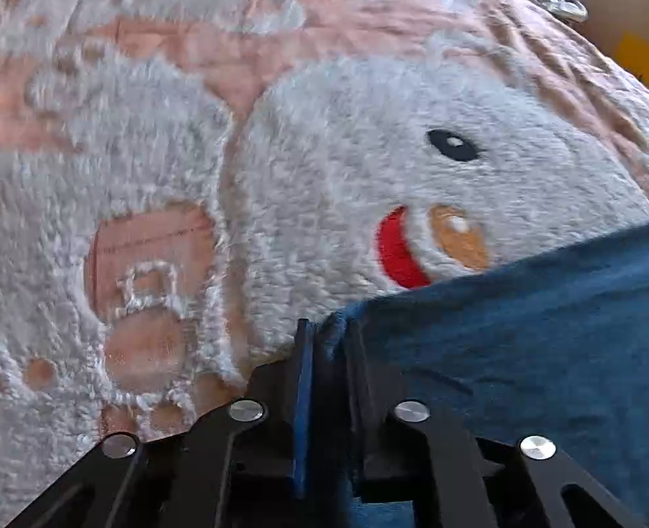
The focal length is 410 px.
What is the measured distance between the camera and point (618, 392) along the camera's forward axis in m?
0.12

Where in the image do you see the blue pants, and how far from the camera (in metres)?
[556, 363], 0.119 metres

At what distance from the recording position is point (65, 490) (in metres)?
0.05

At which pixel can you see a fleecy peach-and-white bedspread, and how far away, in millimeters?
(61, 144), 149 millimeters

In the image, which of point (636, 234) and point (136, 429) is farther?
point (636, 234)

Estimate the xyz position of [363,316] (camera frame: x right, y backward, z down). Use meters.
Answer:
(0.012, -0.123, 0.016)

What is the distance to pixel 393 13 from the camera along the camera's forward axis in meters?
0.29

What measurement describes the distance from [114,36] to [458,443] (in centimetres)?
26.5

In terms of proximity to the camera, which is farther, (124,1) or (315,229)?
(124,1)

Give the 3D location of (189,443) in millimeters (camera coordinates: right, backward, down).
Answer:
(-25, -67, 33)

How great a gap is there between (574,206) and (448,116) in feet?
0.28

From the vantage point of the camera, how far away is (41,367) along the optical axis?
4.03 inches

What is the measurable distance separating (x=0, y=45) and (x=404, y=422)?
33.5 cm

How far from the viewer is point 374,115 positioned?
7.78 inches

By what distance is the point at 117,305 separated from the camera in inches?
4.70

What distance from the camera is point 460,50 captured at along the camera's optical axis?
27.2 cm

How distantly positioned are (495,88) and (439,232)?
156mm

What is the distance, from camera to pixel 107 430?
9.8 cm

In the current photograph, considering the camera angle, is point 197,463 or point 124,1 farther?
point 124,1
